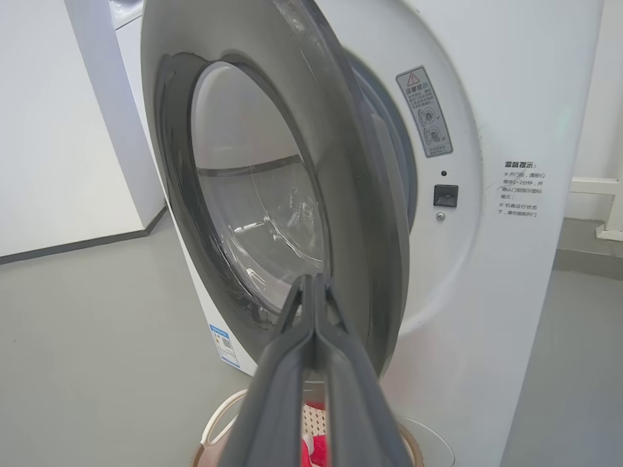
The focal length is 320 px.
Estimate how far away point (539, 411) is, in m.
0.538
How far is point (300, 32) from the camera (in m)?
0.154
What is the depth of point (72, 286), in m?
1.206
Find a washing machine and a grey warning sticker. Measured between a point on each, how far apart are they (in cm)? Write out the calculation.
Washing machine: pixel (365, 119), depth ~ 15.9 cm
Grey warning sticker: pixel (415, 83), depth ~ 27.7 cm
Offset across the image ~ 10.2 cm
Depth offset = 27.7 - 15.9 = 11.8 cm
Straight-line distance = sqrt(offset across the image**2 + depth offset**2) = sqrt(10.2**2 + 11.8**2) = 15.6 cm
